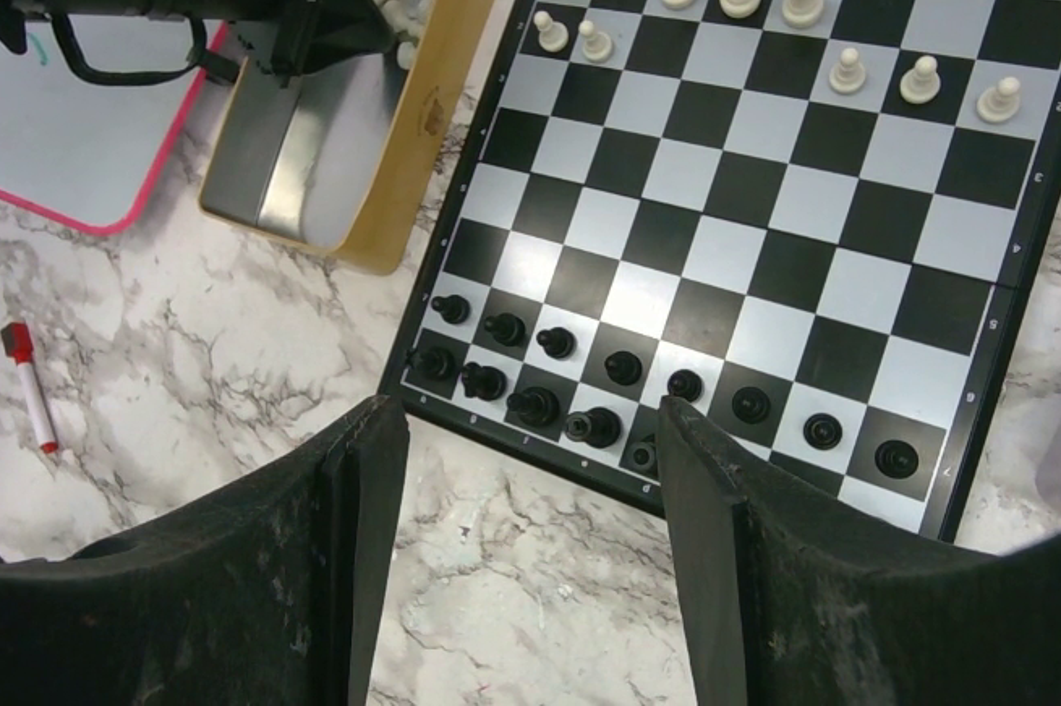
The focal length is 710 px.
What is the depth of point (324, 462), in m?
0.104
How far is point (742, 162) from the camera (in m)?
0.335
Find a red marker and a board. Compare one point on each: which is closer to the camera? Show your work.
Red marker: pixel (17, 340), depth ≈ 50.8 cm
Board: pixel (770, 232), depth ≈ 32.5 cm
Comparison: 32.5 < 50.8
Answer: board
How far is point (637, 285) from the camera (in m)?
0.344
